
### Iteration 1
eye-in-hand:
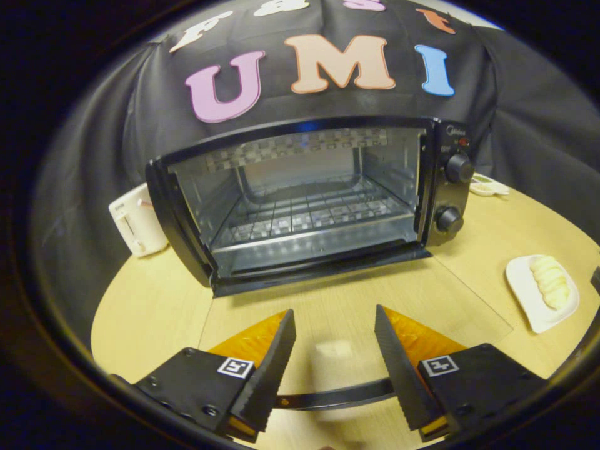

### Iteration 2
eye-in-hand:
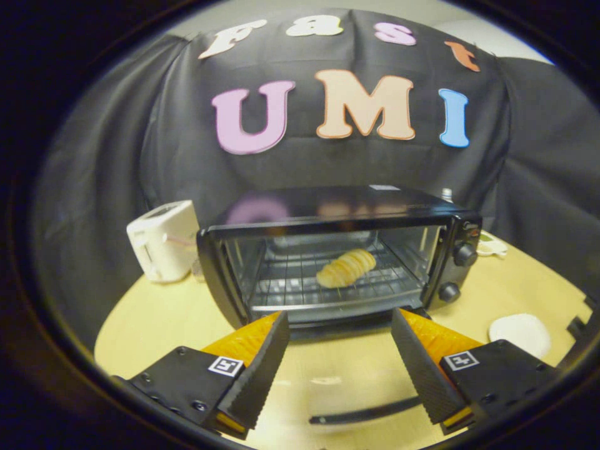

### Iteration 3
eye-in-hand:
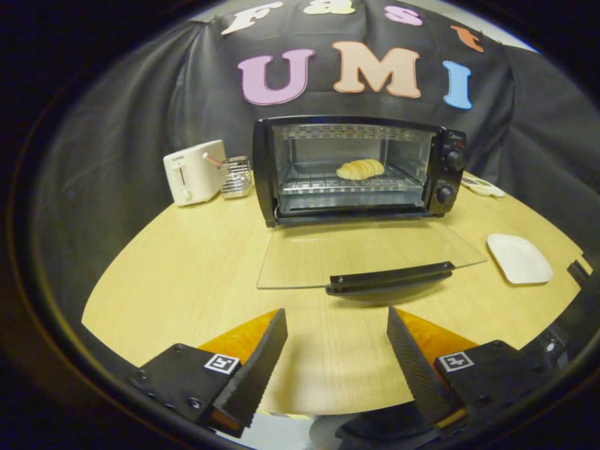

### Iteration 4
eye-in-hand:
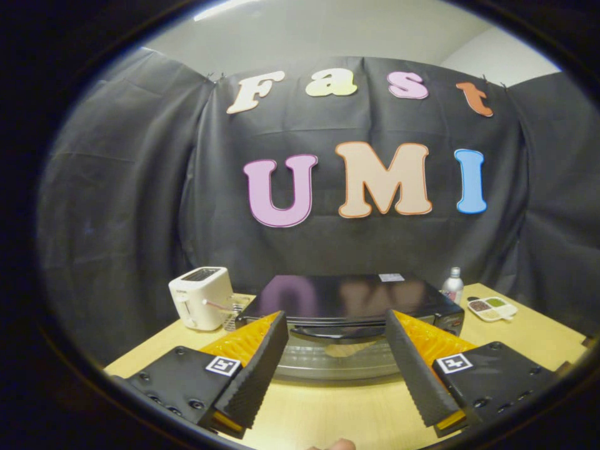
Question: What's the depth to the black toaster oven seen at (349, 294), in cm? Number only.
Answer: 31.9

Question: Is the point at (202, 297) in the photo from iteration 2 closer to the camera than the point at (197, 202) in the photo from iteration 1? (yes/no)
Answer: no

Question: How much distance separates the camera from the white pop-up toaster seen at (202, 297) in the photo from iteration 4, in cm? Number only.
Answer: 43.9

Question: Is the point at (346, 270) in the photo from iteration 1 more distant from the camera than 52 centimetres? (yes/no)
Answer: no

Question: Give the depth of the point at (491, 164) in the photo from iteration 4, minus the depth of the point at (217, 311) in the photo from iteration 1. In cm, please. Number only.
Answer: 34.6

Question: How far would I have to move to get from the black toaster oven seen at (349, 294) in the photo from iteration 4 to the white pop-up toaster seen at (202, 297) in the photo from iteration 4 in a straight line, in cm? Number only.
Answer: 35.9

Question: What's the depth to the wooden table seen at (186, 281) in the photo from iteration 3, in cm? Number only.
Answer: 24.6

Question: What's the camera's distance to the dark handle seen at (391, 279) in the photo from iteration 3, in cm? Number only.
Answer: 17.5

